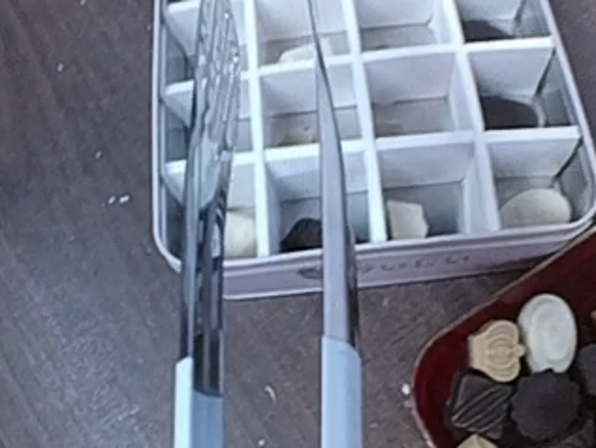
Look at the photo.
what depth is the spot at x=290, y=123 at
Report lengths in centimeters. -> about 29.8 centimeters
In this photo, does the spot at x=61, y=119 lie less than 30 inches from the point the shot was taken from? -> yes
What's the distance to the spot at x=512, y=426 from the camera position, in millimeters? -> about 246 millimeters
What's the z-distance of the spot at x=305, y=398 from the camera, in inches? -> about 11.0 inches
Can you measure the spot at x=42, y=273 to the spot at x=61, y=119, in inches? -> about 3.6 inches
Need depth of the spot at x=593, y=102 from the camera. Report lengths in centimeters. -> about 30.5 centimeters
